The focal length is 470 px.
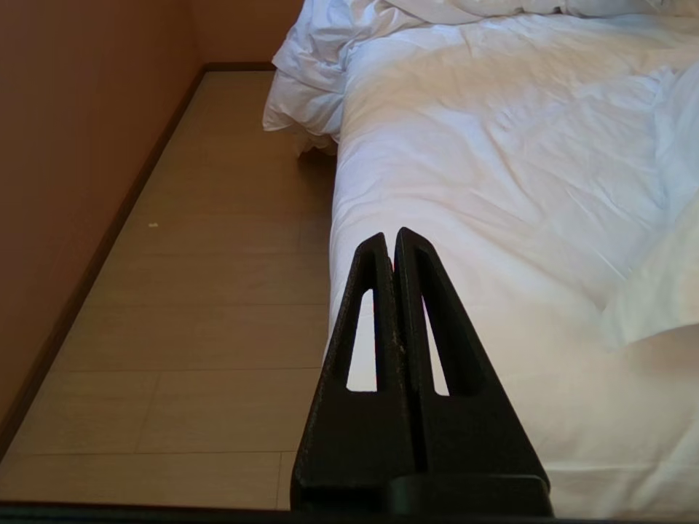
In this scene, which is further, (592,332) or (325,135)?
(325,135)

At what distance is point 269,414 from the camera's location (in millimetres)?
1053

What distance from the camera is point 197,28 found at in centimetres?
236.2

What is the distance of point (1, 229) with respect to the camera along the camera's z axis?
3.339 ft

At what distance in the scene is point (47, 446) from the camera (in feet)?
3.298

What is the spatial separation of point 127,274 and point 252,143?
77.3 centimetres

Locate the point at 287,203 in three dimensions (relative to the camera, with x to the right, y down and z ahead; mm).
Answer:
(-213, -200, 1606)

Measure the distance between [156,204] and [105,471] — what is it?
3.033 feet

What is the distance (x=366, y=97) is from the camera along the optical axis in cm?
85.6

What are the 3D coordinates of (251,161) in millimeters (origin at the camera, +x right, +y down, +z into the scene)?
(-374, -381, 1795)

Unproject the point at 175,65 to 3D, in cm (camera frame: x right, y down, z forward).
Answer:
(-76.5, -86.3, 205.9)

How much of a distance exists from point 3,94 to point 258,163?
2.838ft

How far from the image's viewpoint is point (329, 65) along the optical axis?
1143 millimetres

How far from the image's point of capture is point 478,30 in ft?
3.505

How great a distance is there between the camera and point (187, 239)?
1.484m

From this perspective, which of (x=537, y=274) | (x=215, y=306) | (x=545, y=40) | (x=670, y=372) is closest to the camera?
(x=670, y=372)

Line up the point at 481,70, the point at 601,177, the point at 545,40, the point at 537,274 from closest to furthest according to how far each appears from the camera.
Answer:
the point at 537,274, the point at 601,177, the point at 481,70, the point at 545,40

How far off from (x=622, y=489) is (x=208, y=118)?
2036 millimetres

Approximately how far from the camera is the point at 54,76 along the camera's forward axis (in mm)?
1215

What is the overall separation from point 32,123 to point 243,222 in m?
0.624

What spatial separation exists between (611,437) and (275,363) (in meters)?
0.867

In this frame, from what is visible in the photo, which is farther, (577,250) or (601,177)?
(601,177)
